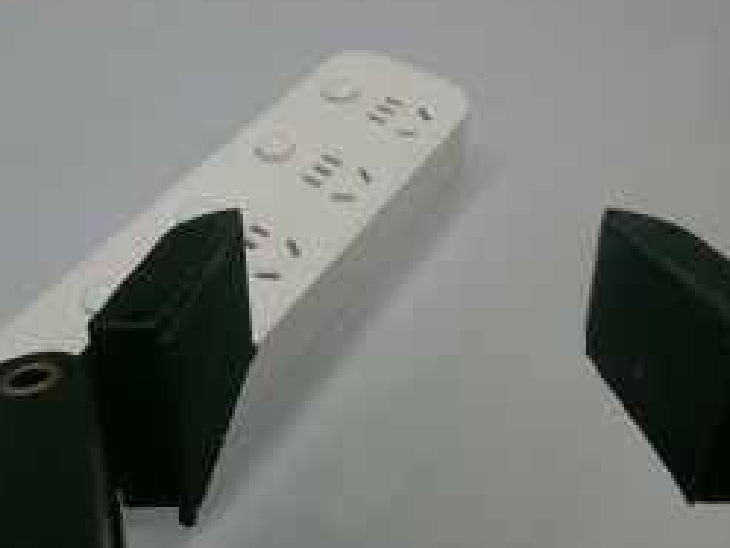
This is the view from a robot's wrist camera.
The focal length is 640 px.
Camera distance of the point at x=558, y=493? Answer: 19.1 centimeters
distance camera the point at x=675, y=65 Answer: 33.2 centimeters
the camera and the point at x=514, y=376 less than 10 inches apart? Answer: Yes
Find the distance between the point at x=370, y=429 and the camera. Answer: 20.5 centimeters
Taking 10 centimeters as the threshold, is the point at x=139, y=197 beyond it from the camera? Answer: Yes
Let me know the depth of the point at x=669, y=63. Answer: 33.3 centimeters
